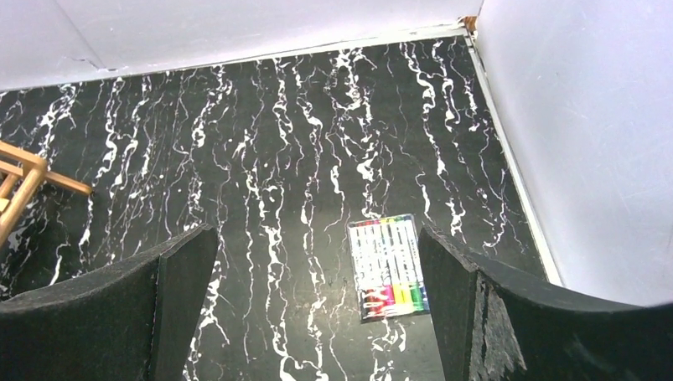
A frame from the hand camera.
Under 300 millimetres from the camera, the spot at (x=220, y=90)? nope
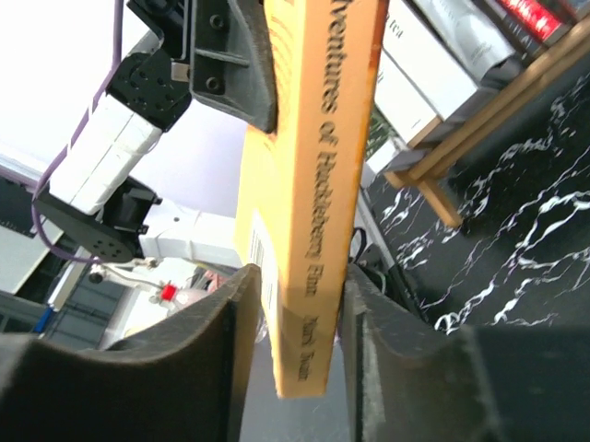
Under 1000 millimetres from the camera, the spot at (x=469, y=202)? yep
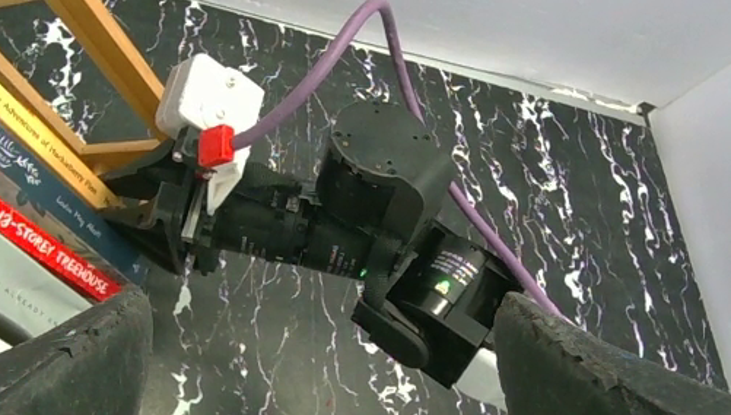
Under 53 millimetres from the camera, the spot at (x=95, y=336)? nope
